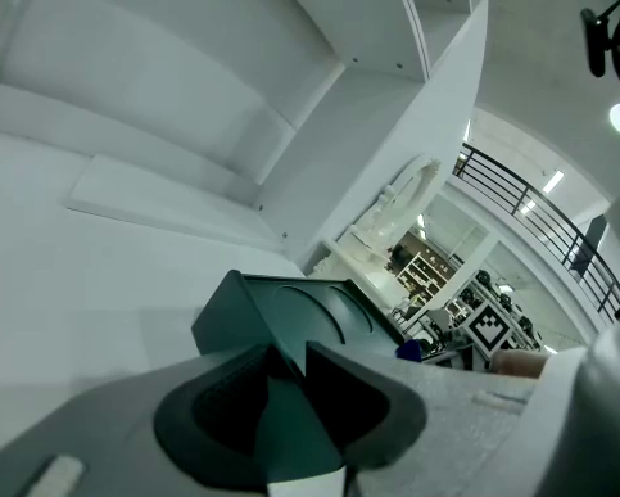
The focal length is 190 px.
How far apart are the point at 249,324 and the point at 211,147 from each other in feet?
1.414

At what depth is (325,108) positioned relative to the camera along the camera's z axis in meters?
0.451

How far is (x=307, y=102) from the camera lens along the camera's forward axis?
46.0 cm

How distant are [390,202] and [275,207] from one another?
807 millimetres

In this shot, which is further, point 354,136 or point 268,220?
point 268,220

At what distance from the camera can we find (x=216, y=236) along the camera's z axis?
294 mm

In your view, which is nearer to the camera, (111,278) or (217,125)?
(111,278)

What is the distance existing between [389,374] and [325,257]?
40.51 inches

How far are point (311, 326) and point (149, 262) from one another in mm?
184

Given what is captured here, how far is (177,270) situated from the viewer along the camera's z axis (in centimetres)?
19.2

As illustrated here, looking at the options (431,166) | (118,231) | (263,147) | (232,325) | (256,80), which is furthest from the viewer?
(431,166)

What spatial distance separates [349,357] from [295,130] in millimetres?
567

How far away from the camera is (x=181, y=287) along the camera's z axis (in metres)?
0.180

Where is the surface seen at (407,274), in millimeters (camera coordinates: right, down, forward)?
(2167, 561, 4129)

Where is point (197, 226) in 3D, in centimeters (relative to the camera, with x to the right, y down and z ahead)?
(-17.4, -3.5, 26.7)

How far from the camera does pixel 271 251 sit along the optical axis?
414mm

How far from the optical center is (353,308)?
26.8 centimetres

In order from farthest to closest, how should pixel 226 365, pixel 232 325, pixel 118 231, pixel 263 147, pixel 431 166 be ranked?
pixel 431 166
pixel 263 147
pixel 118 231
pixel 232 325
pixel 226 365

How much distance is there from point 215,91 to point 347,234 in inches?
34.96

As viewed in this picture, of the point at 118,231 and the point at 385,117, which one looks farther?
the point at 385,117

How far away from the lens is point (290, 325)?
0.497 feet

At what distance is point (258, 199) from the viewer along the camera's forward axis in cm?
53.0

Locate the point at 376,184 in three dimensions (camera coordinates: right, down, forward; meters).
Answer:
(0.351, -0.331, 0.970)
